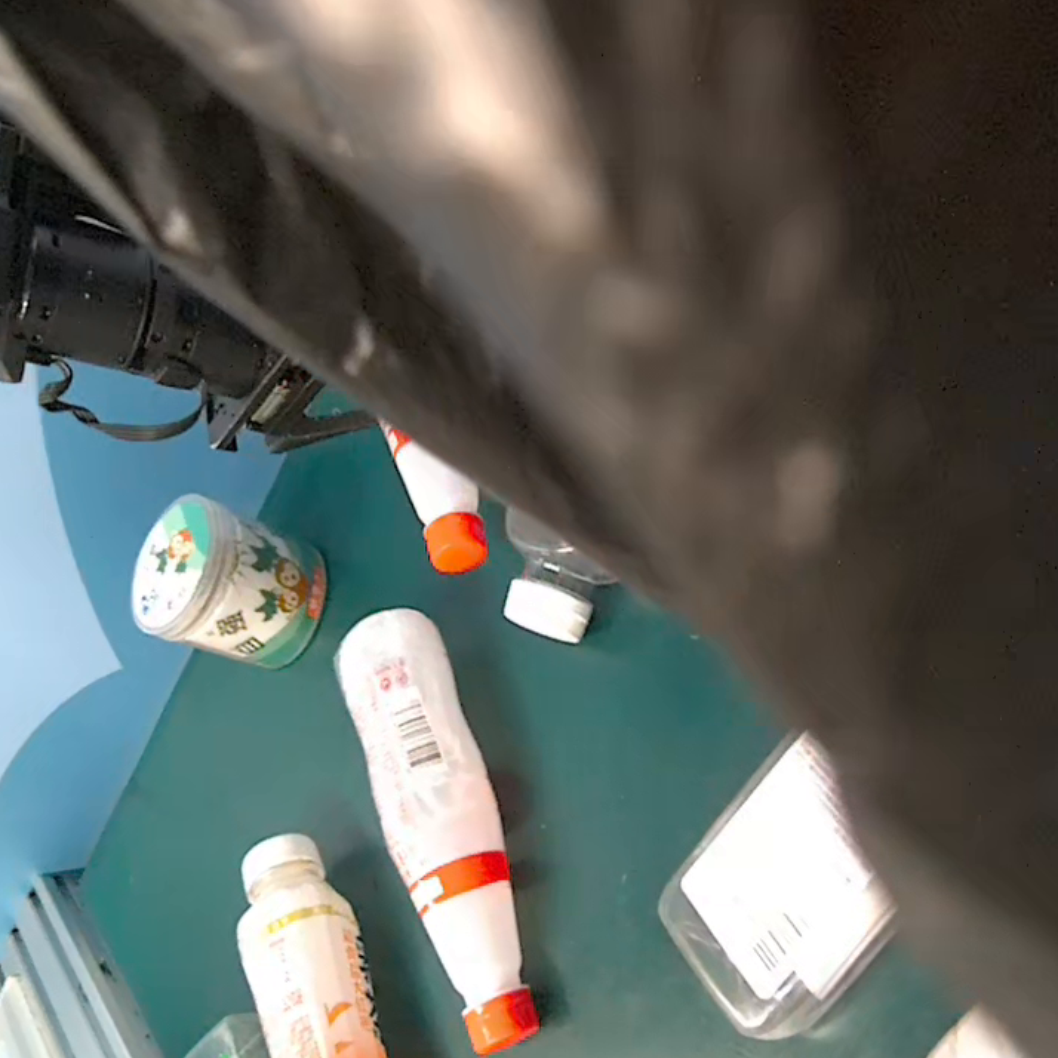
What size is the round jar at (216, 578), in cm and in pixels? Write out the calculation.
Real size ≈ 11.5 cm
Opposite edges: (140, 553), (322, 614)
Apparent size = √((322 − 140)² + (614 − 553)²) = 192 px
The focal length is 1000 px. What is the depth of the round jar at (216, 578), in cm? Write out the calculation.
Depth = focal length × real size ÷ apparent size = 1000 × 11.5 ÷ 192 = 59.9 cm
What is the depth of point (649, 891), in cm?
43.8
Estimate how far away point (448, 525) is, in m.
0.547
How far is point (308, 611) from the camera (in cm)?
63.0
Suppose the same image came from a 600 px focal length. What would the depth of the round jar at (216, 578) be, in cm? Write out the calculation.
Depth = focal length × real size ÷ apparent size = 600 × 11.5 ÷ 192 = 35.9 cm
